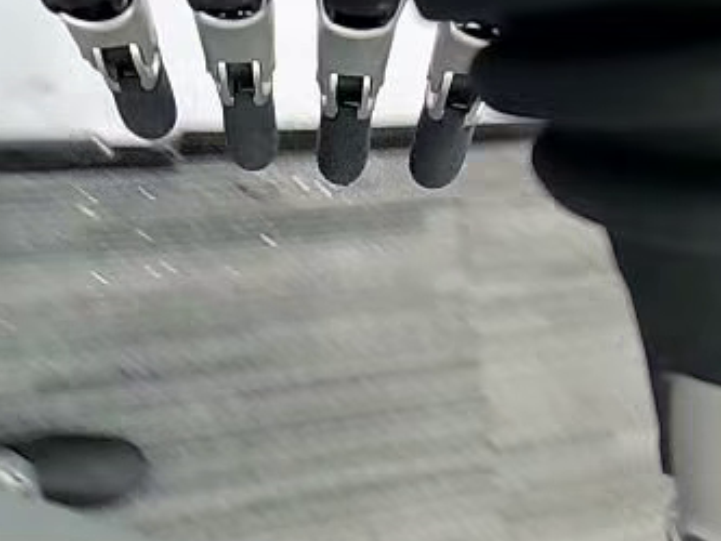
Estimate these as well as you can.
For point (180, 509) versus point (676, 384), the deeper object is point (180, 509).
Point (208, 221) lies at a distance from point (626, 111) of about 56.0 centimeters.
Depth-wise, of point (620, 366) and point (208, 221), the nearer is point (208, 221).
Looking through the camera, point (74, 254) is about 55.9 centimeters away.
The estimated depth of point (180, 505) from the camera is 54.9 centimeters.
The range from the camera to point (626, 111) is 6.2 centimeters.
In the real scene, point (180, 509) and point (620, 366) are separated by 45.1 centimeters, point to point.
